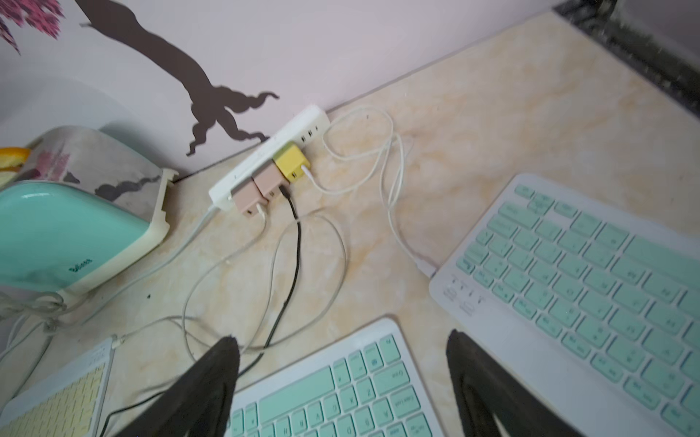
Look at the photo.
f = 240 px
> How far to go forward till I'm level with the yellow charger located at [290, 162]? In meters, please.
0.311
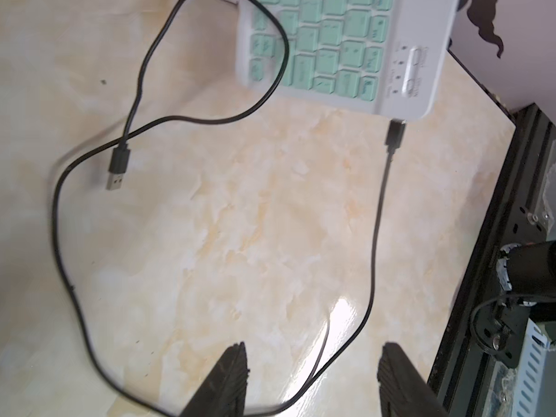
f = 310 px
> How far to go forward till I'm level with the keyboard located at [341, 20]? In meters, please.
0.167
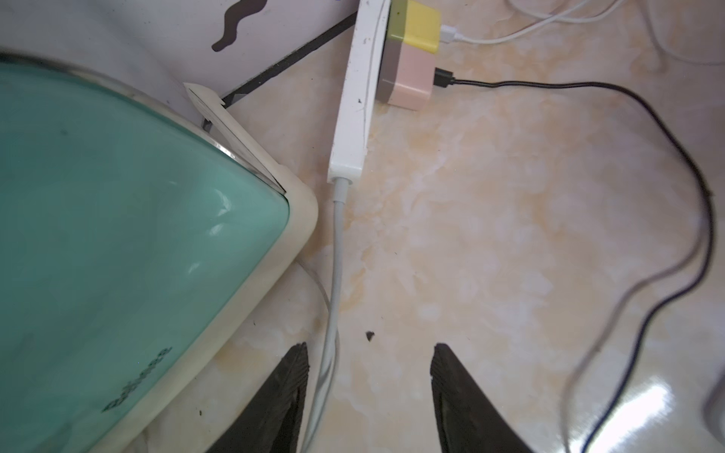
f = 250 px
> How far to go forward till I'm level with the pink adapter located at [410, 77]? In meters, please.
0.168
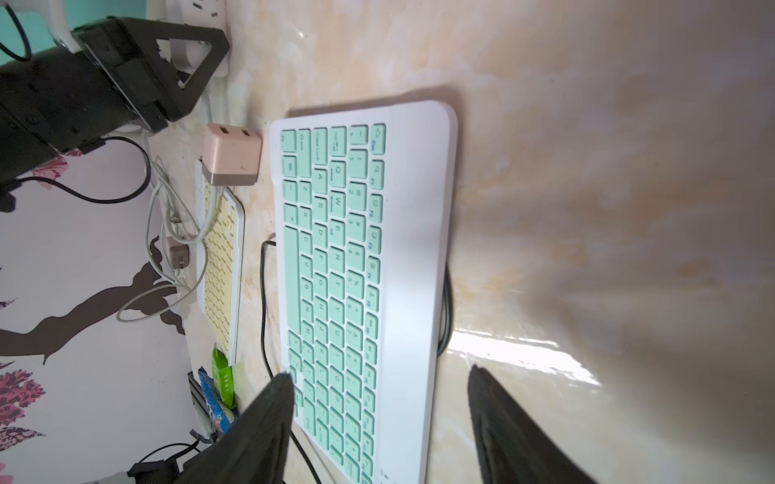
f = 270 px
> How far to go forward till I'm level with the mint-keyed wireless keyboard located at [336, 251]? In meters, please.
0.096
